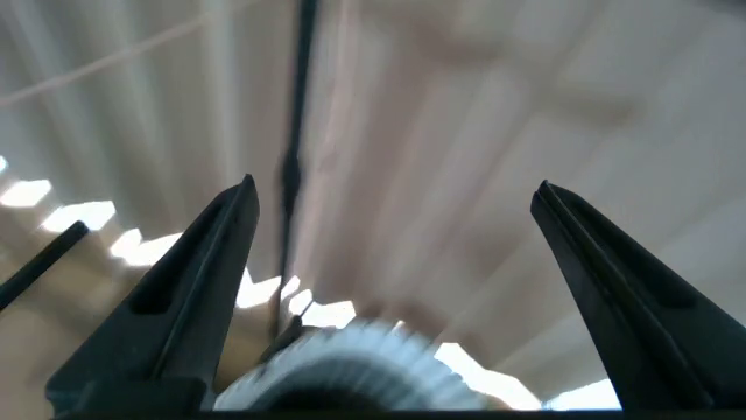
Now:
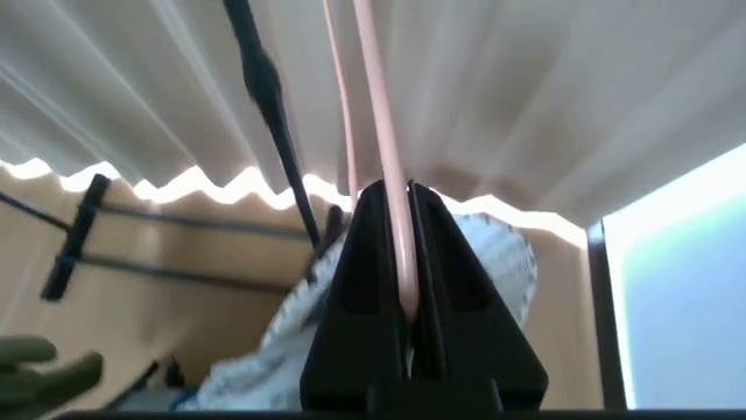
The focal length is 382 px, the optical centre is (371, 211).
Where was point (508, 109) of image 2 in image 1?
[484, 264]
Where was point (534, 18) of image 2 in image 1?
[516, 195]
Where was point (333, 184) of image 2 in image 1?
[309, 292]
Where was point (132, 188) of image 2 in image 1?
[110, 240]
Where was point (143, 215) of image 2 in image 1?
[107, 273]
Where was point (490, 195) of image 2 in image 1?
[456, 343]
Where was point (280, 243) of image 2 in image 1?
[235, 338]
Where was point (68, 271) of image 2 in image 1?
[0, 308]
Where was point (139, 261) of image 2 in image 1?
[82, 318]
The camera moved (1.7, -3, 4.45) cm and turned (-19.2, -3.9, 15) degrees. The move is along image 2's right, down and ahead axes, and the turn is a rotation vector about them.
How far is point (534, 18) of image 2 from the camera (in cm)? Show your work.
In image 1: (516, 195)
Lens distortion: small
Without the rotation = (516, 195) rotated by (19.2, 3.9, -15) degrees = (533, 11)
Disparity in y = 11 − 18 = -7 px, too small to triangulate
Depth ≈ 54.5 cm
